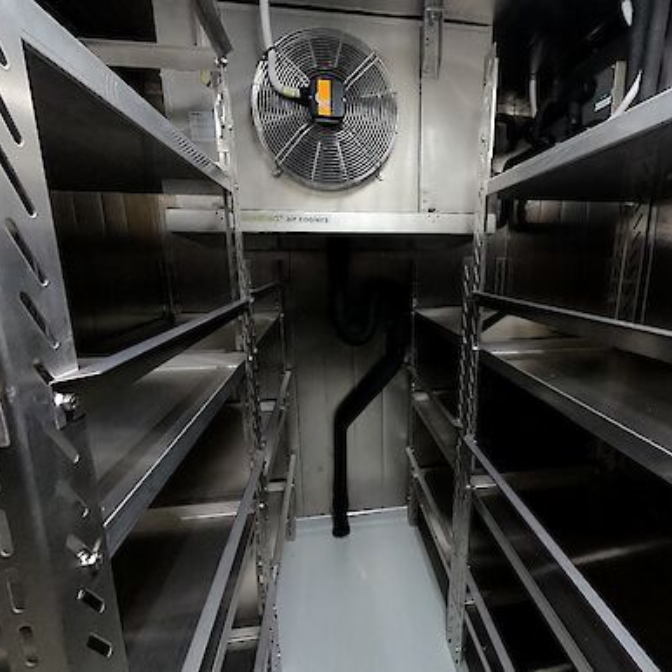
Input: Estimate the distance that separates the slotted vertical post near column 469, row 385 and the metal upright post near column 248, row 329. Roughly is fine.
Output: 0.7 m
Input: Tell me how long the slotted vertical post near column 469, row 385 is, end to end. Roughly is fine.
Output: 2.0 m
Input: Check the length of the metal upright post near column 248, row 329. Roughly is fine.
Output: 1.7 m
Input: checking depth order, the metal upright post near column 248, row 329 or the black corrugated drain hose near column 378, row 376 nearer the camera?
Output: The metal upright post
